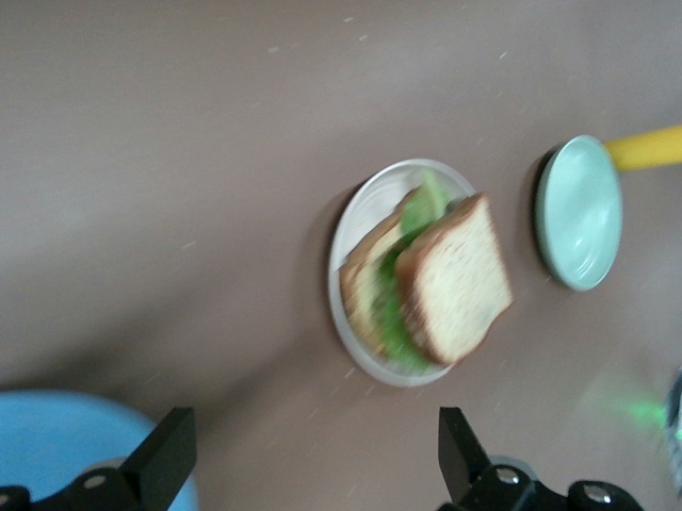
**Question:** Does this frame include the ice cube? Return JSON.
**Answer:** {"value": false}

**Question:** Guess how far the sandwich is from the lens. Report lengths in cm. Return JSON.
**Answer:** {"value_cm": 32.5}

